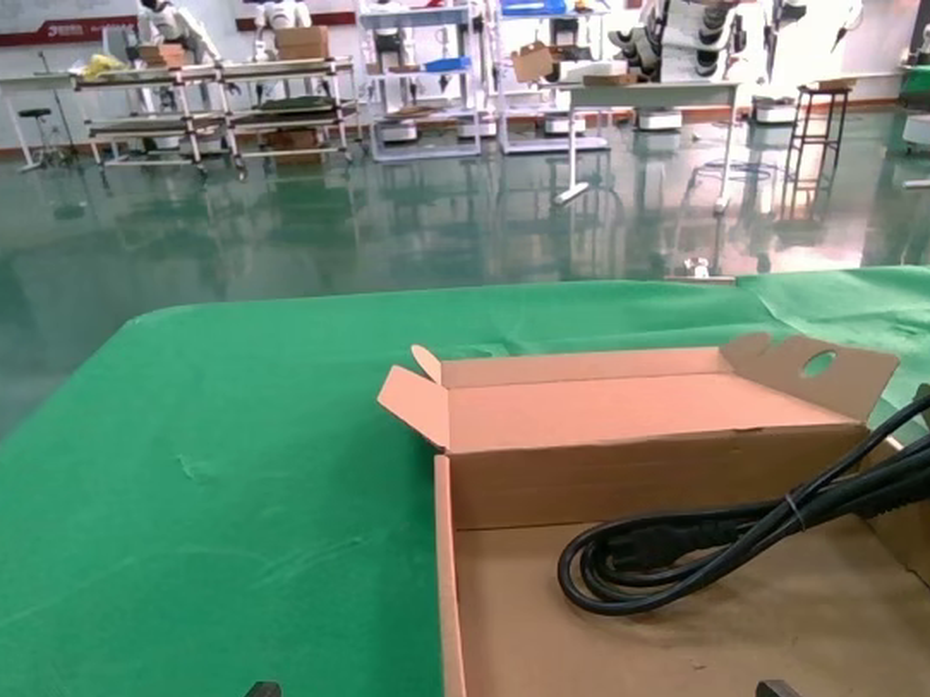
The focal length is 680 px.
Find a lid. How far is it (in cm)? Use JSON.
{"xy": [544, 402], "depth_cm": 47.3}
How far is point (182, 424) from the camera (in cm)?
54.6
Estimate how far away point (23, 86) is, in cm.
461.8
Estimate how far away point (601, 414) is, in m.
0.439
